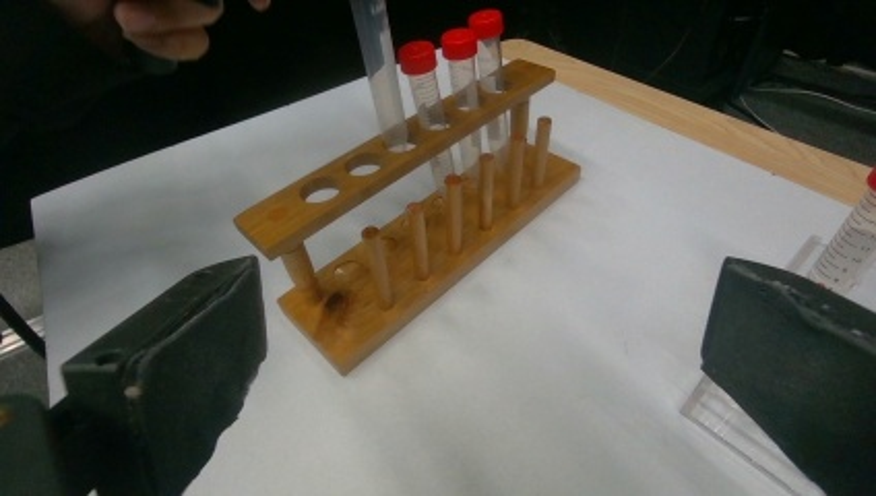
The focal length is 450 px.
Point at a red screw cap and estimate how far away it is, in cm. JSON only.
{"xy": [484, 21], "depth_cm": 27.5}
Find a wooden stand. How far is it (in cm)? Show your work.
Location: (354, 300)
Edges: (279, 300), (545, 149)
Span in the image = sqrt((545 - 279)^2 + (300 - 149)^2) = 306 px
Real span ≈ 20.6 cm
Depth = focal length * real span / span in the image = 450 * 20.6 / 306 = 30.3 cm
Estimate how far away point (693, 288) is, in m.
0.28
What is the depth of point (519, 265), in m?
0.31
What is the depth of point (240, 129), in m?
0.48
